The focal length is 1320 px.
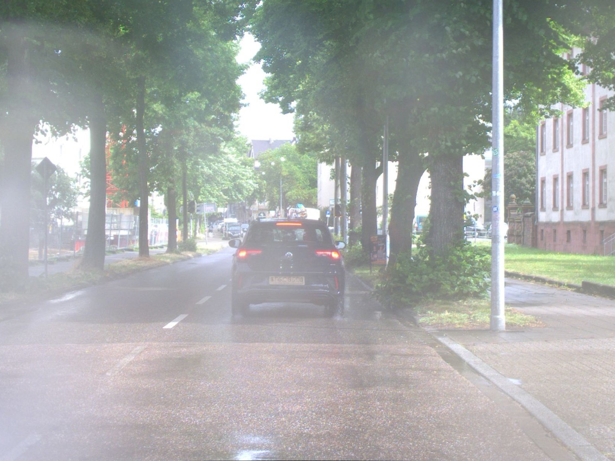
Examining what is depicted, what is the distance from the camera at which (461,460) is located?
26.3 feet

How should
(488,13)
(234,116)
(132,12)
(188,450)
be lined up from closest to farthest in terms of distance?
(188,450) < (488,13) < (132,12) < (234,116)

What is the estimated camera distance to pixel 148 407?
10177 mm

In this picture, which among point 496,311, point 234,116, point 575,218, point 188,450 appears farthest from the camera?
point 575,218

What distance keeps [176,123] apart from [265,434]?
53.6 m

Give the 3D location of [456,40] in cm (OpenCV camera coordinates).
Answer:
(242, -307, 2141)

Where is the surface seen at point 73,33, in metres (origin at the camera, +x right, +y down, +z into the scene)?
(-5.26, -4.39, 29.52)

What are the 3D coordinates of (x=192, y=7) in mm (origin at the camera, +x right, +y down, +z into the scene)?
(-3102, -5986, 35487)

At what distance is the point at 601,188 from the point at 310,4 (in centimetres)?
3295

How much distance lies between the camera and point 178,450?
327 inches

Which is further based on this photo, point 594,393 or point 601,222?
point 601,222

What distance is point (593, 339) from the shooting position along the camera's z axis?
51.5ft

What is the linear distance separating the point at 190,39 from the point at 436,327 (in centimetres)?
1917

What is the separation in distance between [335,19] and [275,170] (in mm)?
15496

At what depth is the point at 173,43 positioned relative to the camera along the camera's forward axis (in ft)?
116

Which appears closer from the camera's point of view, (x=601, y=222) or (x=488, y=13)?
(x=488, y=13)

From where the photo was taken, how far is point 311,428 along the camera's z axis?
907 centimetres

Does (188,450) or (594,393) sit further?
(594,393)

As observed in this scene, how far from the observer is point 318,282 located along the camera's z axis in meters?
19.5

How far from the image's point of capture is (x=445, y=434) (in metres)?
8.96

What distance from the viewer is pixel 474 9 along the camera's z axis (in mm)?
21331

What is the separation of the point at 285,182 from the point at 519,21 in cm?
472

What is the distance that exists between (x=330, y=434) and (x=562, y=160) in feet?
225
